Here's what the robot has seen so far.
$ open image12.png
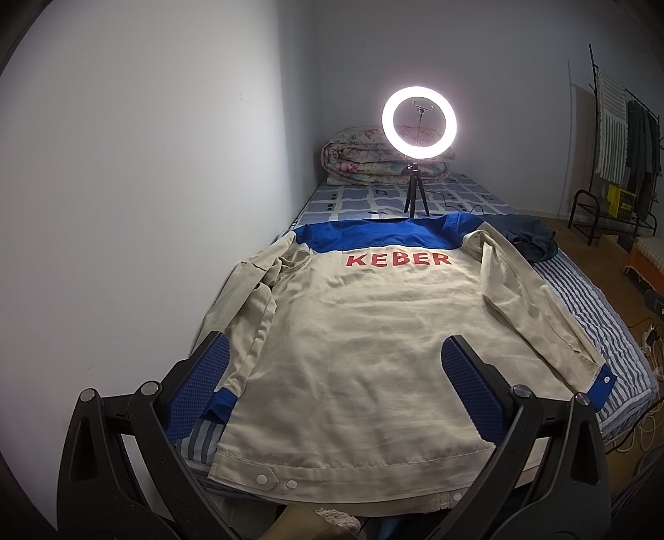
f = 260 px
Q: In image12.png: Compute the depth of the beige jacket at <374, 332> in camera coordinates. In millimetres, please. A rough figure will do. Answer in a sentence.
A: The camera is separated from the beige jacket at <374, 332> by 423 millimetres.
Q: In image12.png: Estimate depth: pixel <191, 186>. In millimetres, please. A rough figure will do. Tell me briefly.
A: From the lens, pixel <191, 186> is about 379 millimetres away.
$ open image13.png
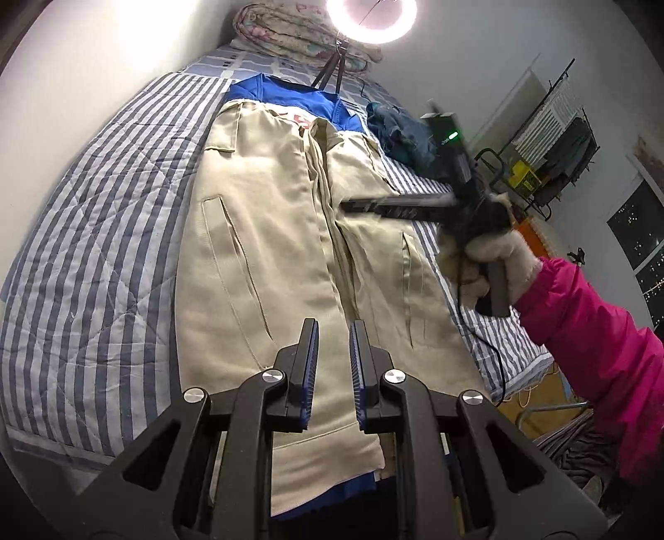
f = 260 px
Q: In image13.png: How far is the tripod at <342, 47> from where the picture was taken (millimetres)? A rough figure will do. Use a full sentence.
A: The distance between the camera and the tripod at <342, 47> comes out to 561 millimetres.
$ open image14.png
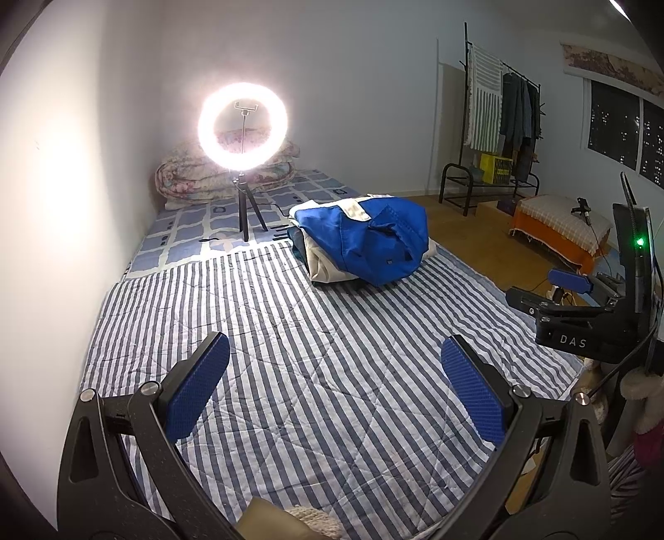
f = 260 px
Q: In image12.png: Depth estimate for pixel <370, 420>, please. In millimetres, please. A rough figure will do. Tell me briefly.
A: The camera sees pixel <370, 420> at a depth of 286 millimetres.
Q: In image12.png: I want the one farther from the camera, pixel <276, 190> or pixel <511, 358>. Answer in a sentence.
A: Looking at pixel <276, 190> and pixel <511, 358>, the one further back is pixel <276, 190>.
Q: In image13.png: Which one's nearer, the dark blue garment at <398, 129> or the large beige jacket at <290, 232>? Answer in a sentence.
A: Out of the dark blue garment at <398, 129> and the large beige jacket at <290, 232>, closest to the camera is the large beige jacket.
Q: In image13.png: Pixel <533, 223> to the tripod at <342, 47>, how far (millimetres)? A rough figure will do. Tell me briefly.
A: From pixel <533, 223> to the tripod at <342, 47> it is 1724 millimetres.
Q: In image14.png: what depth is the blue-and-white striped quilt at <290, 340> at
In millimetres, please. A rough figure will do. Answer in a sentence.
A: Looking through the camera, the blue-and-white striped quilt at <290, 340> is about 430 millimetres away.
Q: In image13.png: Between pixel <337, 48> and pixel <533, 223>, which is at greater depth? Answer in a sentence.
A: Looking at pixel <337, 48> and pixel <533, 223>, the one further back is pixel <533, 223>.
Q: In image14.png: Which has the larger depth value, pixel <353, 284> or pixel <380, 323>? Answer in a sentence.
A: In terms of distance to the camera, between pixel <353, 284> and pixel <380, 323> the larger belongs to pixel <353, 284>.
